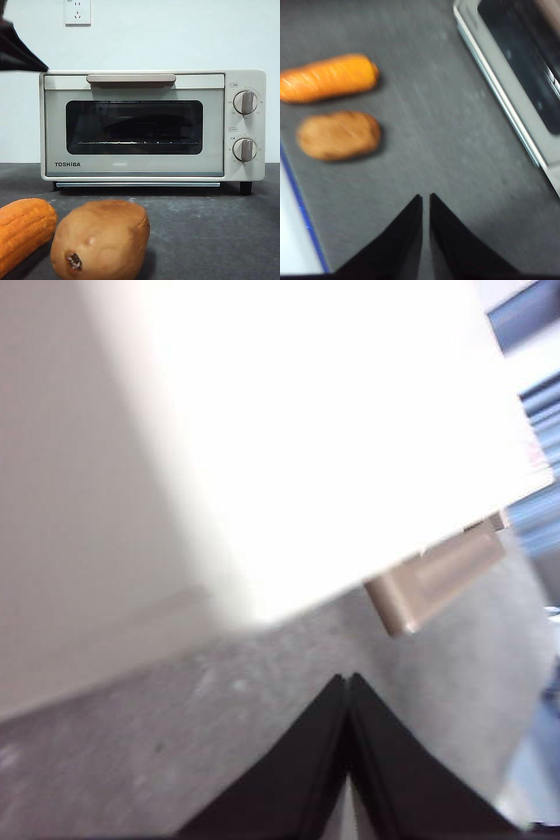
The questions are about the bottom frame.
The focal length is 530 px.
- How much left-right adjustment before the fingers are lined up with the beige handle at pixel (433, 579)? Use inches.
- Taken left-right from the claw, the beige handle at pixel (433, 579) is located 1.3 inches to the right.
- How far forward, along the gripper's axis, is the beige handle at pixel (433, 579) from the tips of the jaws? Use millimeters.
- Only counting the approach direction, the beige handle at pixel (433, 579) is forward of the fingertip plane by 90 millimeters.
